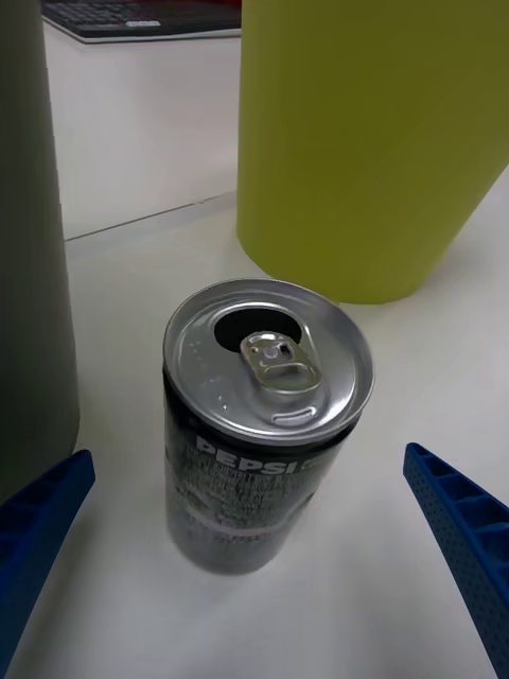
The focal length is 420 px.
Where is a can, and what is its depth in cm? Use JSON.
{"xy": [266, 424], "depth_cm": 9.0}
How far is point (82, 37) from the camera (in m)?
0.58
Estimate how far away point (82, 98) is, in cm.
45.5
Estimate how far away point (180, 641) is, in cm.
14.4
